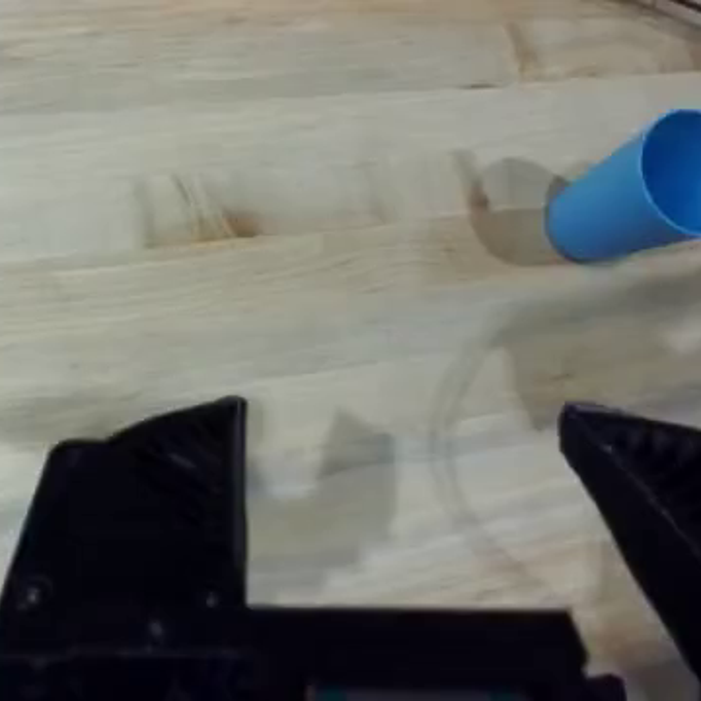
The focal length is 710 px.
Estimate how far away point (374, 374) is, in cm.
46.3
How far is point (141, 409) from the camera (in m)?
0.431
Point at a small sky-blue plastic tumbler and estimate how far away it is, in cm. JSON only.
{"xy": [624, 213], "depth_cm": 42.3}
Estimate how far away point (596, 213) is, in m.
0.445
